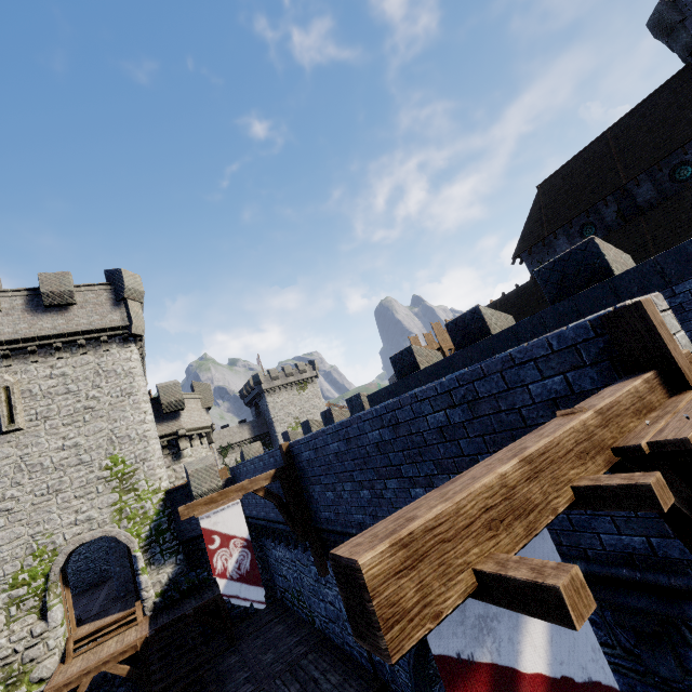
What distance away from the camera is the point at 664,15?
21.2 meters

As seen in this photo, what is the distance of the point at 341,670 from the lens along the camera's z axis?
1067 centimetres

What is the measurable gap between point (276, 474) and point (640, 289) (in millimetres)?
9941

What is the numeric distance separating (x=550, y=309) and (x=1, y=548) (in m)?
22.2

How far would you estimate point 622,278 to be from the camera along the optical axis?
20.1ft

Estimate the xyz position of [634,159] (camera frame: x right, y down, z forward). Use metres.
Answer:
(20.49, -13.27, 24.61)

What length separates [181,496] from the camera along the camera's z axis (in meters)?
17.8

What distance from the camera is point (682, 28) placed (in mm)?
20891

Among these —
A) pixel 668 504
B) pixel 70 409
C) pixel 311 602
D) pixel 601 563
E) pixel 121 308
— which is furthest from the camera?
pixel 121 308

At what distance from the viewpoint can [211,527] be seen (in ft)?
30.1

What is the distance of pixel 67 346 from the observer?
18.3 metres

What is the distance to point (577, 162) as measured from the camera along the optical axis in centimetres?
2920

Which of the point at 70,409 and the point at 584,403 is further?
the point at 70,409

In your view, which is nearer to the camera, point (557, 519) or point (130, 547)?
point (557, 519)

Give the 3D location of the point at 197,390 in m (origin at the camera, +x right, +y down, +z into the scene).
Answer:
(-11.23, 3.39, 26.14)

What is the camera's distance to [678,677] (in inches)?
144

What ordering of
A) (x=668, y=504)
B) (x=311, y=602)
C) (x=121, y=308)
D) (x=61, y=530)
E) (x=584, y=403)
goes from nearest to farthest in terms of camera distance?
(x=668, y=504) → (x=584, y=403) → (x=311, y=602) → (x=61, y=530) → (x=121, y=308)

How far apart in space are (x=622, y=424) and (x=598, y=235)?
104 ft

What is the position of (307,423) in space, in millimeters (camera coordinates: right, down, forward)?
(-2207, 4444, 19891)

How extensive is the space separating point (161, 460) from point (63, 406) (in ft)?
17.8

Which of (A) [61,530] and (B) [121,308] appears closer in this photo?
(A) [61,530]

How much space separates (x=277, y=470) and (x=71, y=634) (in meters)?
14.2

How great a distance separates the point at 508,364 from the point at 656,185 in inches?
1160
